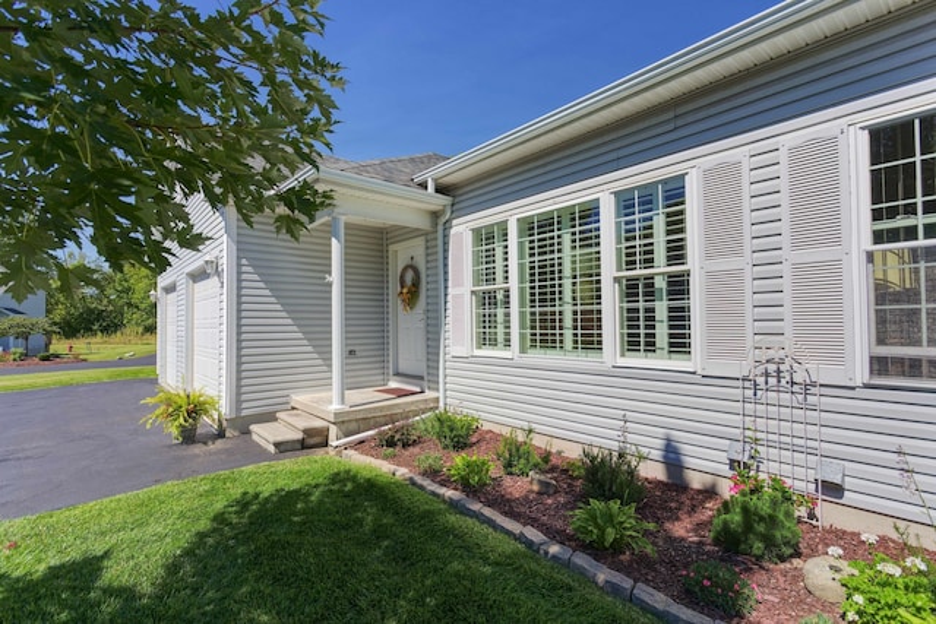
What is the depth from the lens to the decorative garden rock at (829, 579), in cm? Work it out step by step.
Edges: (802, 571), (845, 588)
True size across the view ≈ 26.7 cm
Size in pixels = √((845 - 802)² + (588 - 571)²) = 46 px
Focal length ≈ 430 px
Distance from the camera = focal length · true size / size in pixels = 430 · 26.7 / 46 = 249.6 cm
